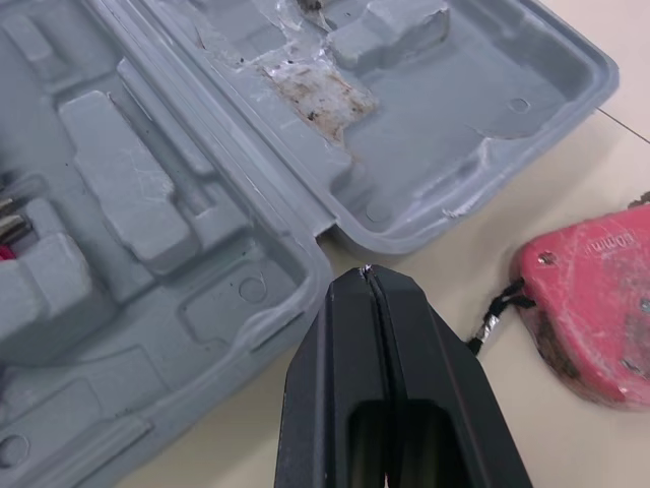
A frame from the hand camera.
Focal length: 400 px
proximity winner the red tape measure @ (594, 306) vs pixel (286, 65) ... The red tape measure @ (594, 306).
pixel (245, 308) depth from viewpoint ... 0.115 m.
pixel (223, 323) distance from lens ... 0.114 m.
the red tape measure @ (594, 306) distance from pixel (223, 323) ... 0.106 m.
